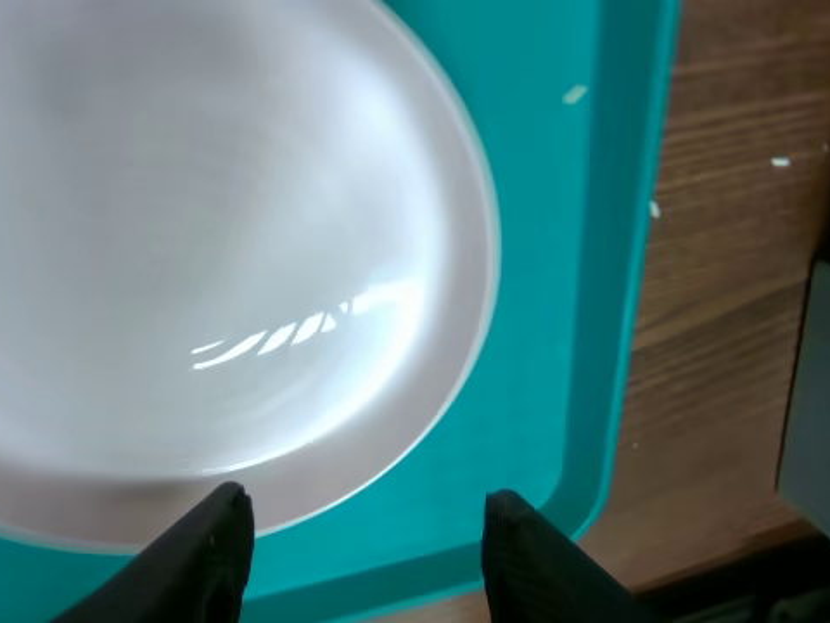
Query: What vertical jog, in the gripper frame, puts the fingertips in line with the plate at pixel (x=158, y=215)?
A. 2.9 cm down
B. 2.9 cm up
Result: B
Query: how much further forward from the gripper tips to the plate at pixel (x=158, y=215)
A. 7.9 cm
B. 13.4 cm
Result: A
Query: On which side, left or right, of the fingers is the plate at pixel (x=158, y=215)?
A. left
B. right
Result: A
